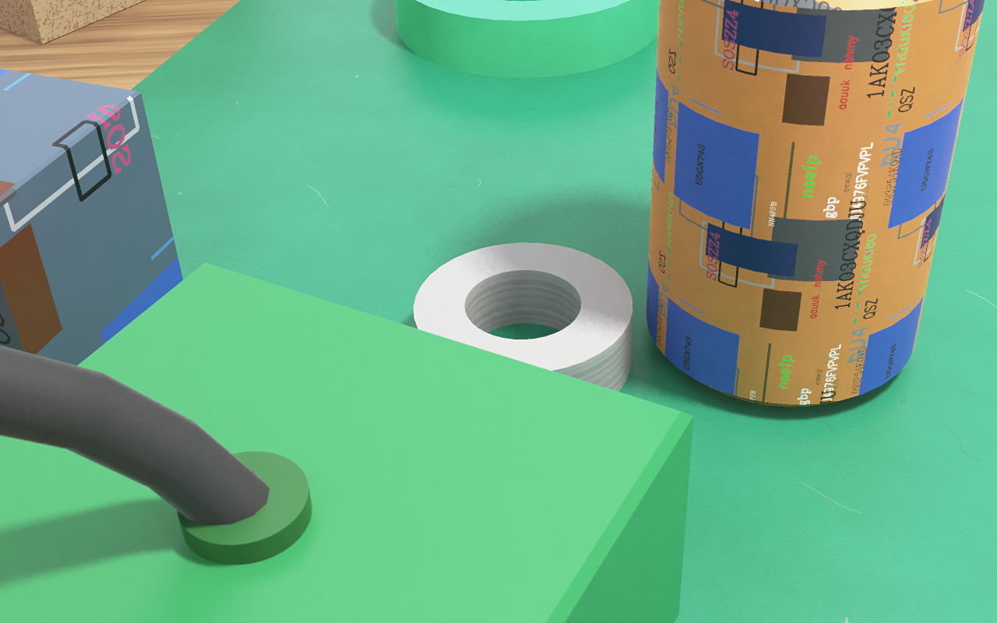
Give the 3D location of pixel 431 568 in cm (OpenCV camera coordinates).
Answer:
(-1.1, 4.4, 21.8)

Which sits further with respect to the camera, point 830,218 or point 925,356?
point 925,356

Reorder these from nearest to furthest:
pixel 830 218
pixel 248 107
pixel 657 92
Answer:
pixel 830 218
pixel 657 92
pixel 248 107

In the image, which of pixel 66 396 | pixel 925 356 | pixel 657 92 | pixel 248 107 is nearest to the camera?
pixel 66 396

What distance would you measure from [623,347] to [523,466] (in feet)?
0.363

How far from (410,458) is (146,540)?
0.162ft

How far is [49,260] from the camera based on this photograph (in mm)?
317

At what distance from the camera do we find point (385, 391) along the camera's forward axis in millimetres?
256

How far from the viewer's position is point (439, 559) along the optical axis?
220 mm

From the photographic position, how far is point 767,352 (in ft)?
1.066

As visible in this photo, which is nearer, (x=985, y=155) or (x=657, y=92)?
(x=657, y=92)

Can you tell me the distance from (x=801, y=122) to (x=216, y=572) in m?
0.159

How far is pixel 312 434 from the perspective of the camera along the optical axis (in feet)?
0.809

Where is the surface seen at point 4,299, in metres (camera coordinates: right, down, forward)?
(-0.118, -0.003, 0.305)

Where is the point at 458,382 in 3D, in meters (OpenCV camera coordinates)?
(-0.008, 0.014, 0.257)

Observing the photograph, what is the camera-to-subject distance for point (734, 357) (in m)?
0.330

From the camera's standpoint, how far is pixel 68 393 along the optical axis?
0.196 meters

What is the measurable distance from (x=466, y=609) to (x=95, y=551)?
67 mm

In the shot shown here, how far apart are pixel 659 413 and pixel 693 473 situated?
0.080 metres

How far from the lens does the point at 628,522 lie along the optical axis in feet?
0.749

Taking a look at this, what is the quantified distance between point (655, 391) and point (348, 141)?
17.4cm

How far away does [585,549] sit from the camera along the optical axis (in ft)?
0.723
